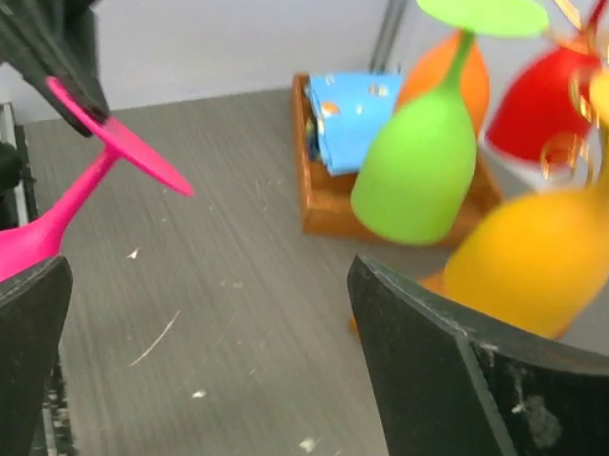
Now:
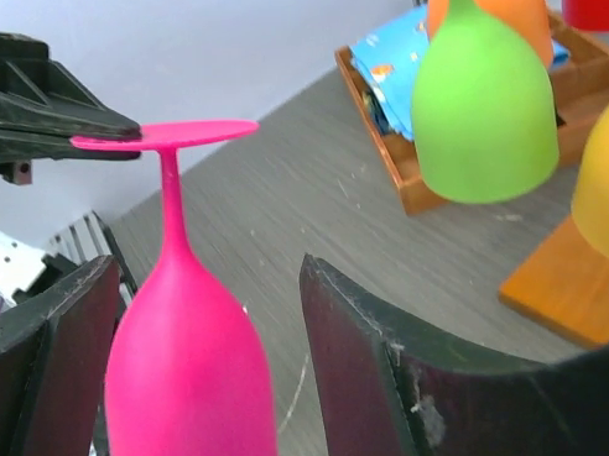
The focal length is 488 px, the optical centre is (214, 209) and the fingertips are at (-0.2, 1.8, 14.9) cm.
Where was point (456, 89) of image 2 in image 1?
[416, 145]
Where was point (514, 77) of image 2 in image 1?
[456, 155]
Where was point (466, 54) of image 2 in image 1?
[432, 123]
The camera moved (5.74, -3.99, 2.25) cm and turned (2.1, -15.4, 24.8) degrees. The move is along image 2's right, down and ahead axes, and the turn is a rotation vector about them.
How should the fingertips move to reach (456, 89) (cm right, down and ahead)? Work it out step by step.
Match in image 1: (416, 145)
Lens distortion: small
With the camera's turn undone = (416, 145) rotated by (-2.1, 15.4, -24.8) degrees = (534, 33)
Disparity in x = 534 - 456 = 78 px
Pixels from centre = 534 - 214 = 320 px
Depth = (focal length · move right - pixels from centre · move ahead) / disparity = (488 · 5.74 - 320 · 2.25) / 78 = (2801.12 - 720) / 78 = 2081.12 / 78 = 26.7 cm
Right of the camera = (x - centre x) · depth / focal length = (456 - 214) · 26.7 / 488 = 13.2 cm
Down from the camera = (y - centre y) · depth / focal length = (89 - 209) · 26.7 / 488 = -6.6 cm
From the fingertips = (right, down, depth) - fingertips = (13.2, -6.6, 26.7) - (-0.2, 1.8, 14.9) = (13.4, -8.4, 11.8) cm
Between the fingers? no
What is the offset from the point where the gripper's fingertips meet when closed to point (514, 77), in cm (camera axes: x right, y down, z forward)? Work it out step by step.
Match in image 1: (456, 155)
Lens distortion: small
With the camera's turn undone = (456, 155) rotated by (-2.1, 15.4, -24.8) degrees = (588, 20)
Disparity in x = 588 - 514 = 74 px
Pixels from centre = 588 - 214 = 374 px
Depth = (focal length · move right - pixels from centre · move ahead) / disparity = (488 · 5.74 - 374 · 2.25) / 74 = (2801.12 - 841.5) / 74 = 1959.62 / 74 = 26.5 cm
Right of the camera ≈ 16.5 cm
Down from the camera ≈ -7.3 cm
From the fingertips = (right, down, depth) - fingertips = (16.5, -7.3, 26.5) - (-0.2, 1.8, 14.9) = (16.7, -9.1, 11.6) cm
Between the fingers? no
